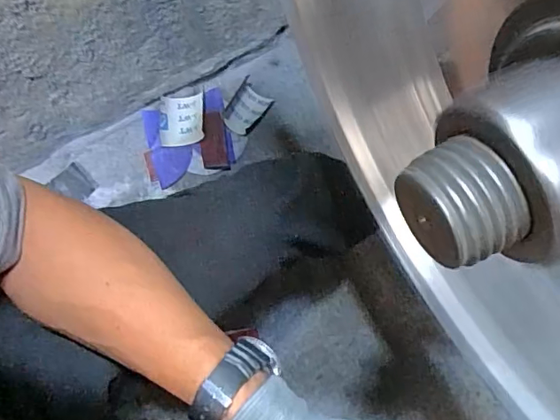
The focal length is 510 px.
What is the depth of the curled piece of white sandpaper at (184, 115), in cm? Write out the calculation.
Edge pixels: (181, 97), (181, 146)
True size ≈ 8.9 cm
Size in pixels = 146 - 97 = 49 px
Distance = focal length · true size / size in pixels = 510 · 8.9 / 49 = 92.6 cm
